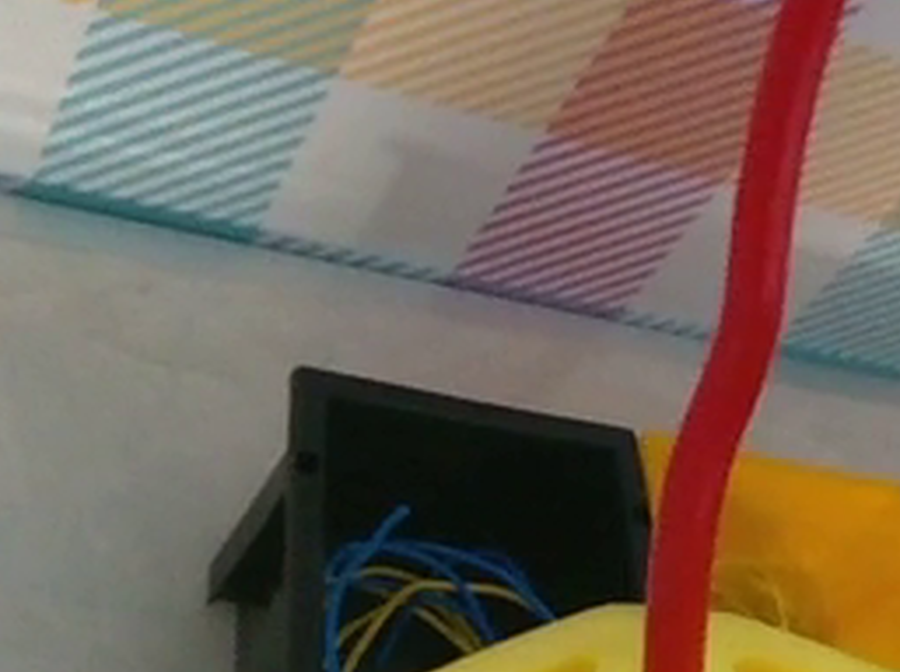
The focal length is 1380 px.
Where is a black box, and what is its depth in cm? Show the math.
Location: (530, 488)
Opposite edges: (212, 588), (611, 427)
Size in pixels = √((611 - 212)² + (588 - 427)²) = 430 px
Physical size ≈ 13.4 cm
Depth = focal length × physical size / size in pixels = 1380 × 13.4 / 430 = 43.0 cm
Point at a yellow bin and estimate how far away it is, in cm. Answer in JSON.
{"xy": [821, 547], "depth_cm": 52.3}
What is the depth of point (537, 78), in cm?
53.4
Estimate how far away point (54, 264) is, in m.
0.486
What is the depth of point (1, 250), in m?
0.479
